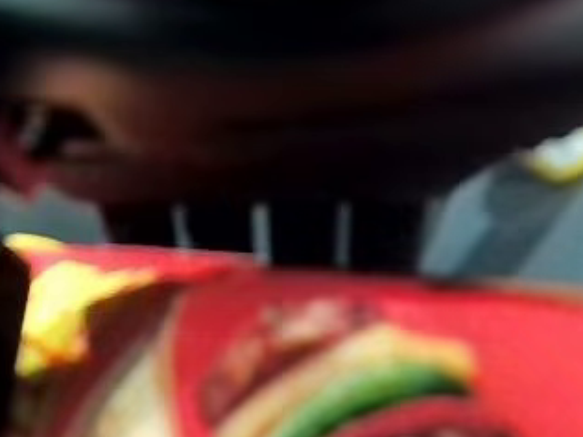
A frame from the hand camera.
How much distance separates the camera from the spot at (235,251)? ~96 millimetres
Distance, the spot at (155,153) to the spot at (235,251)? ~27 millimetres
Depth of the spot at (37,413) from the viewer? ~87 millimetres
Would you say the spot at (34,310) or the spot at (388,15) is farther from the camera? The spot at (34,310)
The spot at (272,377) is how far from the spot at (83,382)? ~35 millimetres
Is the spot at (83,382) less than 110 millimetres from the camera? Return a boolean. True
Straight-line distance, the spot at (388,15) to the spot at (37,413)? ~78 millimetres
